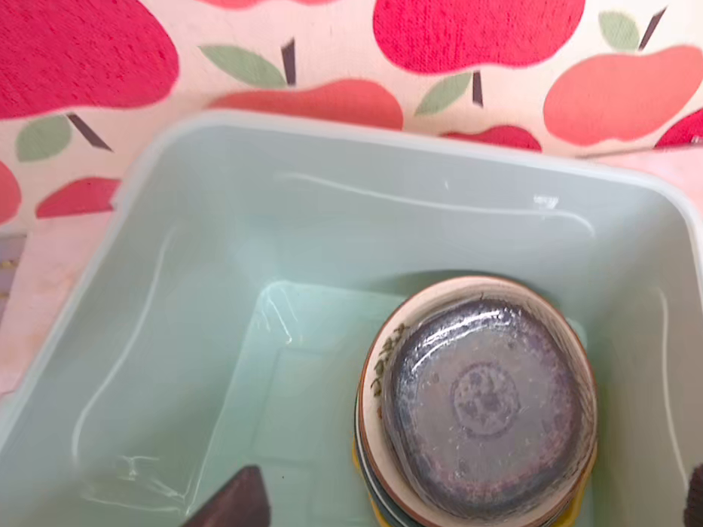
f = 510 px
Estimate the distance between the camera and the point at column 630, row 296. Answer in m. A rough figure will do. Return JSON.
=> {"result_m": 0.35}
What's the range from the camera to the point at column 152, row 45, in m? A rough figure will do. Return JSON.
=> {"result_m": 0.42}
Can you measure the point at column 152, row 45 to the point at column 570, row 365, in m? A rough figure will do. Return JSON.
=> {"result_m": 0.40}
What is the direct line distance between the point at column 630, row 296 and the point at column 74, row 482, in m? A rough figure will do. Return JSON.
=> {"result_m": 0.36}
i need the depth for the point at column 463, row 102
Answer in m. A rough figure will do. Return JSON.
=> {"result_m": 0.48}
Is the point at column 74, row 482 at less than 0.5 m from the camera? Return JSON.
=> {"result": true}
